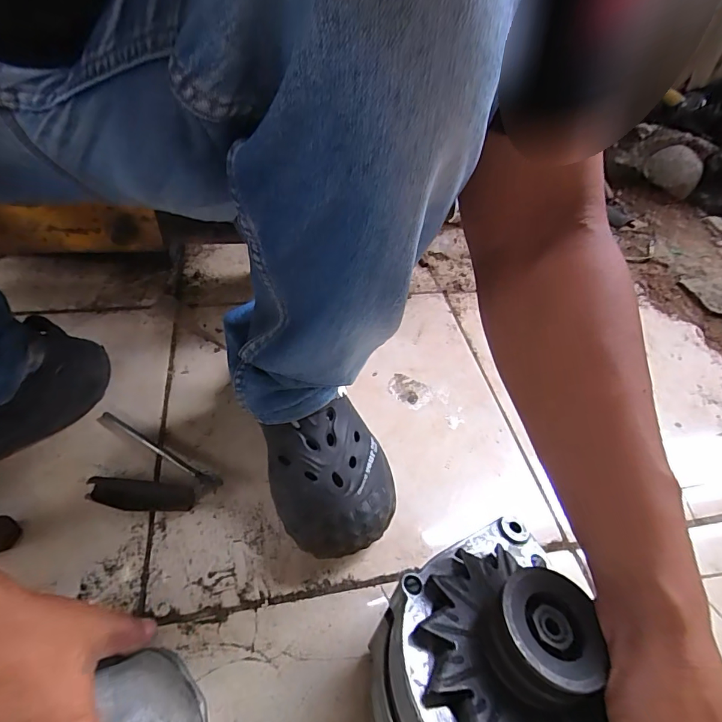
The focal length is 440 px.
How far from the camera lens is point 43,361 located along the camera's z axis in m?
0.439

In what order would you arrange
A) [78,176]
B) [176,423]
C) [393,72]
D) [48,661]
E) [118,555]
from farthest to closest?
1. [176,423]
2. [118,555]
3. [78,176]
4. [48,661]
5. [393,72]

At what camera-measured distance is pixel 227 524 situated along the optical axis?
429 mm

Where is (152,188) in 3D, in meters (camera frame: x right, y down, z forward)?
(-0.141, -0.117, 0.297)

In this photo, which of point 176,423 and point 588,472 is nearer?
point 588,472

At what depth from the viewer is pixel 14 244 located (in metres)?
0.507

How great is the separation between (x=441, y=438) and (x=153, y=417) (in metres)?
0.331

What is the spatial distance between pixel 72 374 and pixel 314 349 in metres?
0.320

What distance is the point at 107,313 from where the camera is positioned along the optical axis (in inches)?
23.33

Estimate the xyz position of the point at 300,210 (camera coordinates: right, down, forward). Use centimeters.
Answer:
(-3.0, -7.4, 21.6)

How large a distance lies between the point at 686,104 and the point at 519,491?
0.892 meters

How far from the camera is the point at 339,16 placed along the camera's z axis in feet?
0.470

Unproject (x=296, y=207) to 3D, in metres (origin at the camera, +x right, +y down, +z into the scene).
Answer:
(-0.032, -0.075, 0.216)

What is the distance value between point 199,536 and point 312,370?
0.719 ft

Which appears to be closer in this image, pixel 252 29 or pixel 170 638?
pixel 252 29

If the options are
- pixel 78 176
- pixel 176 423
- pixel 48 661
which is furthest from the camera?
pixel 176 423

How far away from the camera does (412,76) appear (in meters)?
0.154

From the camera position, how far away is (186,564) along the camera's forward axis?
402 millimetres

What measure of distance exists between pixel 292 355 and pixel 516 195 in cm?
18.0

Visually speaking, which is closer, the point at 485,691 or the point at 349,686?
the point at 485,691

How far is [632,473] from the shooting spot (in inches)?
8.77

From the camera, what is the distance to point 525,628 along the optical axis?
23.3 cm

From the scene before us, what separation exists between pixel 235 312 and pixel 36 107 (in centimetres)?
20.0
